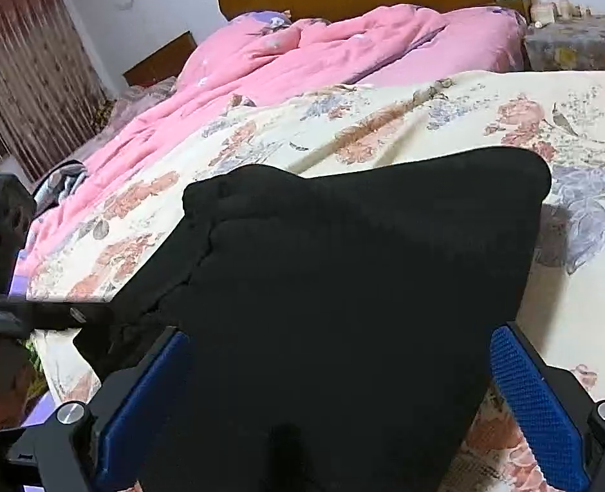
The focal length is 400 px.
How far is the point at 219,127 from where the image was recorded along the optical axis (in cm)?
77.0

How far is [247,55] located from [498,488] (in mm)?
1620

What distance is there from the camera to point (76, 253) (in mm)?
590

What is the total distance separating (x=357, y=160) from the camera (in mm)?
413

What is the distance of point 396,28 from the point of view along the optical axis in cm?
119.7

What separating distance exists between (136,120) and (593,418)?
167.9 centimetres

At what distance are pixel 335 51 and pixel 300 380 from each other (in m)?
1.221

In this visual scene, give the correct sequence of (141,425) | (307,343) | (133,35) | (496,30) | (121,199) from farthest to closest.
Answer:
(133,35)
(496,30)
(121,199)
(307,343)
(141,425)

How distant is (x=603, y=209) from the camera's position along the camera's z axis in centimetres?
21.2

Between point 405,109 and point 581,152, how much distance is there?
0.238 m

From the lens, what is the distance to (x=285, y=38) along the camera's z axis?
60.52 inches

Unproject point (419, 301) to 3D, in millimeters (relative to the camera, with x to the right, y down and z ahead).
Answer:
(56, 27, 184)

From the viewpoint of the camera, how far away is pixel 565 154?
268 mm

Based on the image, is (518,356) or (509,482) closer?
(518,356)

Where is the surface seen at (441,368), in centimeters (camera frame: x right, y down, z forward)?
(5.8, 5.3, 15.8)

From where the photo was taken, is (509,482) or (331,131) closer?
(509,482)

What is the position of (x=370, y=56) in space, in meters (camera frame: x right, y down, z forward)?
(0.194, -0.563, 1.078)

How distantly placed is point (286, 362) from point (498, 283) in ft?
0.364

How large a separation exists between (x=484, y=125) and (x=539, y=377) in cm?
34.0

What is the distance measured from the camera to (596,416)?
0.061 metres

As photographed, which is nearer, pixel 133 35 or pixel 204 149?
pixel 204 149

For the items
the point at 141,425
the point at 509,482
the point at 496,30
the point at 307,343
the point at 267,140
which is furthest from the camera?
the point at 496,30

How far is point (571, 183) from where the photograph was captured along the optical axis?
243 millimetres
